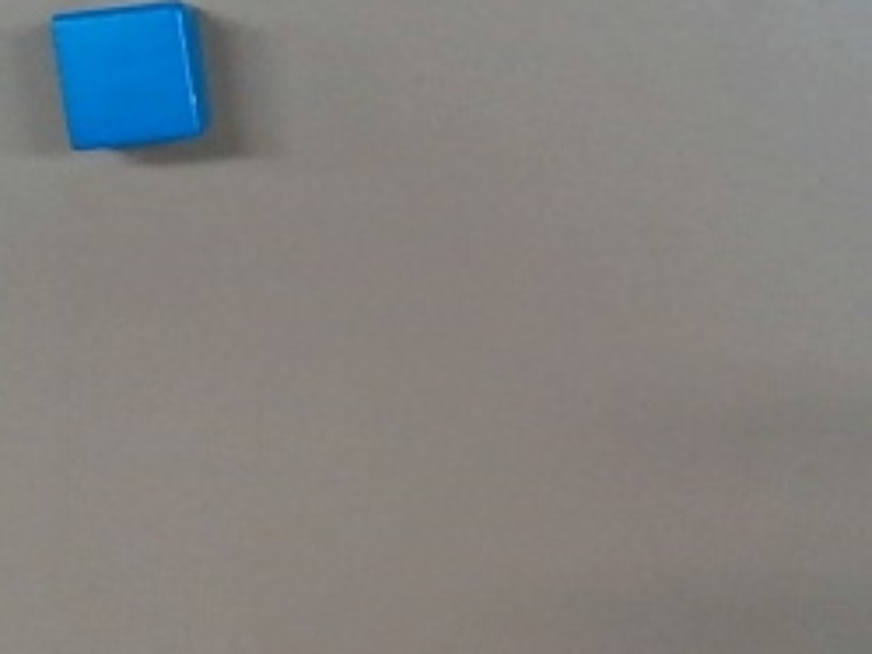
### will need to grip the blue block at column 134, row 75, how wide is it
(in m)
0.053 m.

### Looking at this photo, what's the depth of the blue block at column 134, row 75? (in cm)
50.4 cm.

